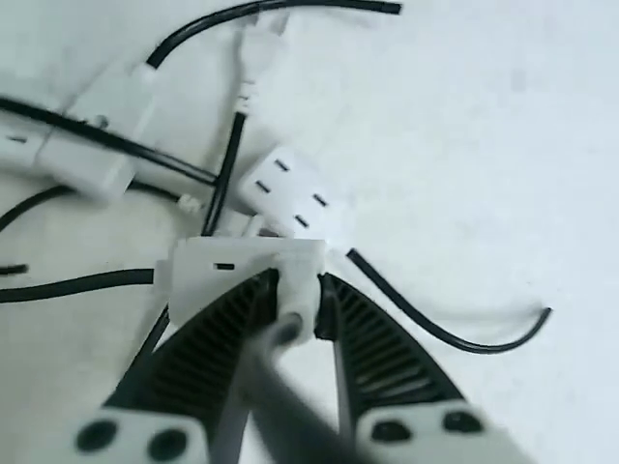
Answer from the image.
[INFO] lens-to-slotted socket block seen at 285,192 distance: 7.2 inches.
[INFO] the spot at 41,315 vs the spot at 496,223 farther: The spot at 496,223.
[INFO] the slotted socket block seen at 285,192 distance from the spot at 186,151: 2.0 inches.
[INFO] the spot at 571,385 range from camera: 8.6 inches.
[INFO] depth reading for the spot at 186,151: 7.7 inches.
[INFO] camera range to the spot at 427,57: 8.8 inches.
